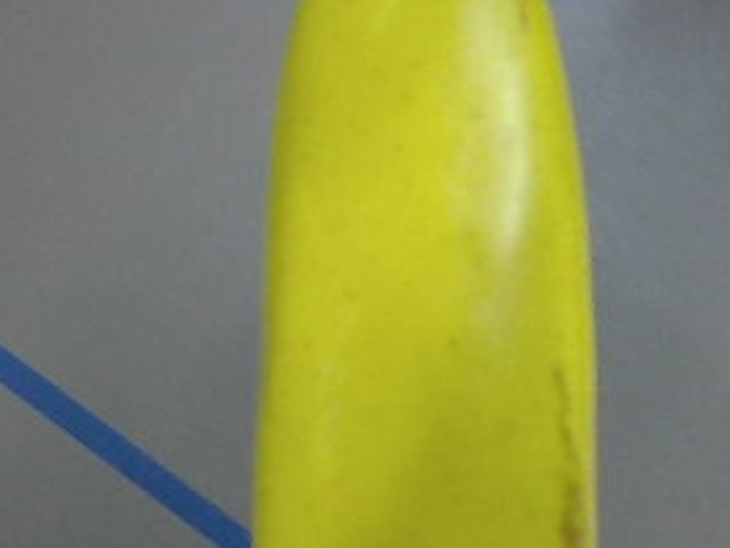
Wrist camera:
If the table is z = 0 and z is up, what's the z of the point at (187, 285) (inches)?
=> Measured up from the table, the point at (187, 285) is at 0.0 inches.
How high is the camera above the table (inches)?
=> The lens's height over the table is 16.2 inches.
